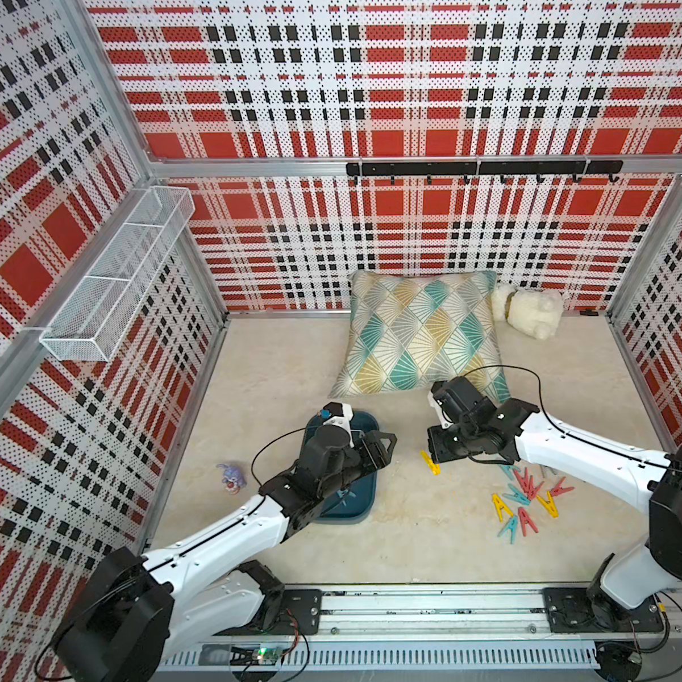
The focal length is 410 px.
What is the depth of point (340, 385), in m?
0.955
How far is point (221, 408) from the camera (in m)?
1.039
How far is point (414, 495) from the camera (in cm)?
89.2
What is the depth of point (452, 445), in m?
0.724
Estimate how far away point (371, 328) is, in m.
1.010
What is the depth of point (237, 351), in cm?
116.0
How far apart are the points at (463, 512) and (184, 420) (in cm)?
73.3
